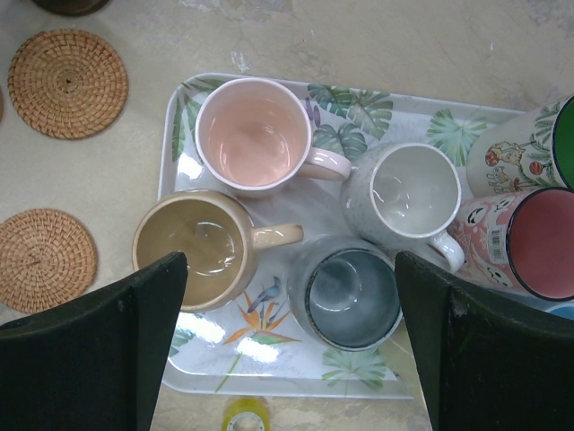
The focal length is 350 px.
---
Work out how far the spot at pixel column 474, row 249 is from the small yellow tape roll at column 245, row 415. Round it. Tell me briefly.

It's about 26 centimeters.

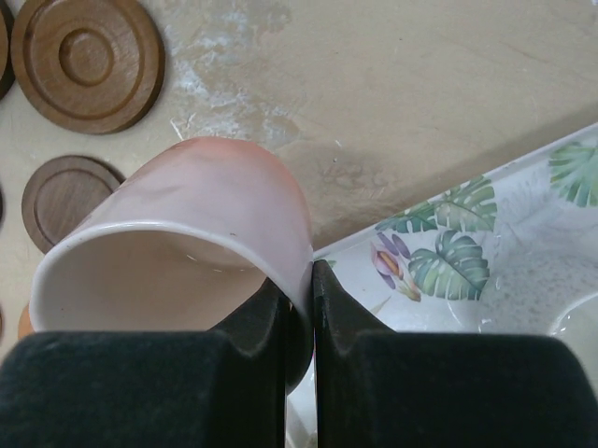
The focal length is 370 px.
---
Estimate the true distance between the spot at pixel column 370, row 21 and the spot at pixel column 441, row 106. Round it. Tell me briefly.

Looks like 8 centimeters.

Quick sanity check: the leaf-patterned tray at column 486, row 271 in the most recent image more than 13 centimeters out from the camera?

yes

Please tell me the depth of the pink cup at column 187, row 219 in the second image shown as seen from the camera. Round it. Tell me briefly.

Roughly 10 centimeters from the viewpoint.

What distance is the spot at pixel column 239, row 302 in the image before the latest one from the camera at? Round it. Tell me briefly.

Roughly 35 centimeters.

